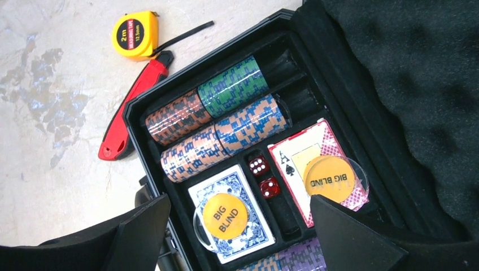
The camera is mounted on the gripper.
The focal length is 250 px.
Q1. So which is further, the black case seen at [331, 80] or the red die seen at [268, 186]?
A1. The red die.

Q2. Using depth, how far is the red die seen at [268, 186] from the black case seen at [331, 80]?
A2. 12.2 centimeters.

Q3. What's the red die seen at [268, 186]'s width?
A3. 1.9 centimeters.

